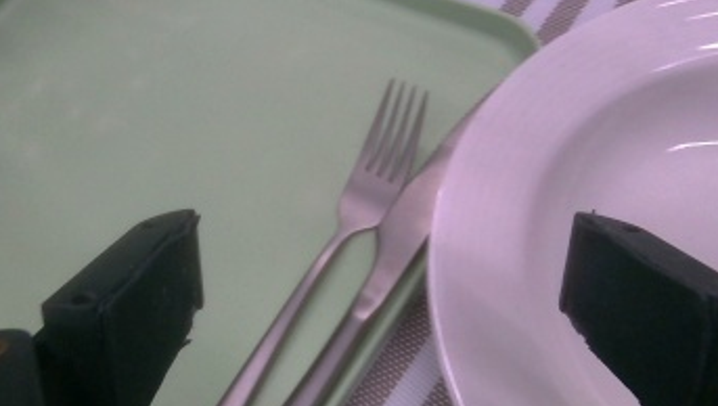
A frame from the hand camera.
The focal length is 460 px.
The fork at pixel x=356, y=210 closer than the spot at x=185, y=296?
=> No
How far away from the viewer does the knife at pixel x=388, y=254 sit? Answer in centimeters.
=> 18.2 cm
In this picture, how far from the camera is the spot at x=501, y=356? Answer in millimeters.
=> 135 mm
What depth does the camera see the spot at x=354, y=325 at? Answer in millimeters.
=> 171 mm
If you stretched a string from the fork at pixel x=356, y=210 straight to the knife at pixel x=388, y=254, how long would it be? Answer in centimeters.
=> 2.6 cm
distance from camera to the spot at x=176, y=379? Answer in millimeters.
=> 186 mm
